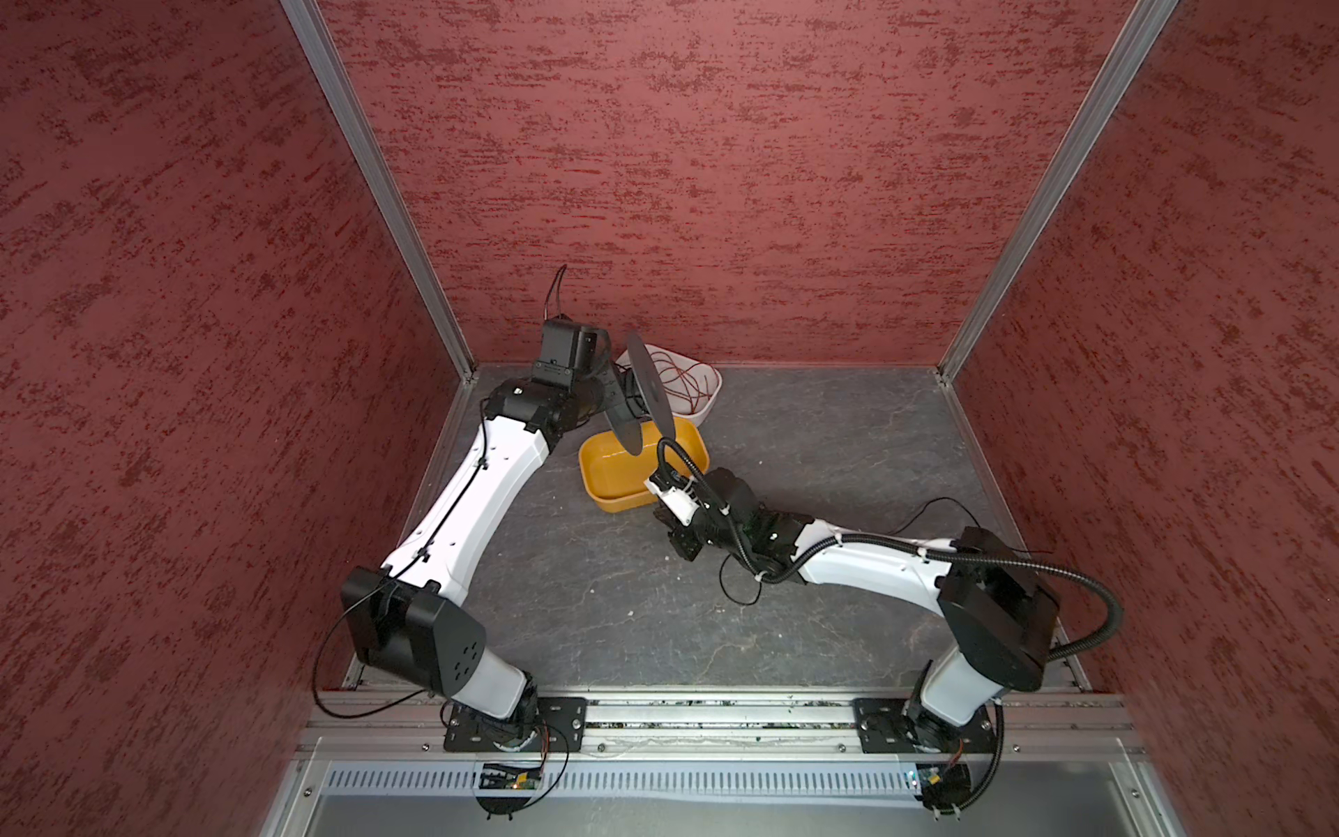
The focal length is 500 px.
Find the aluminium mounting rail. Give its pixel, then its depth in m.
(624, 728), 0.773 m
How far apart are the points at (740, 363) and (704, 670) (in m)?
0.720
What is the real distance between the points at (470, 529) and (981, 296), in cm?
110.3
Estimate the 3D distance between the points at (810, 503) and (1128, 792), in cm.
59.7
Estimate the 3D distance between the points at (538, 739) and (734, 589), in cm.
37.9
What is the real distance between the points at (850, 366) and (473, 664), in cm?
105.4
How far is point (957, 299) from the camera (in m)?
1.120
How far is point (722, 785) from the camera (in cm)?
71.6
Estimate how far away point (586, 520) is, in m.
0.984
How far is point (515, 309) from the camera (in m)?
1.120
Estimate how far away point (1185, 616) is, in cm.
67.6
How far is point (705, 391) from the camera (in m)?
1.155
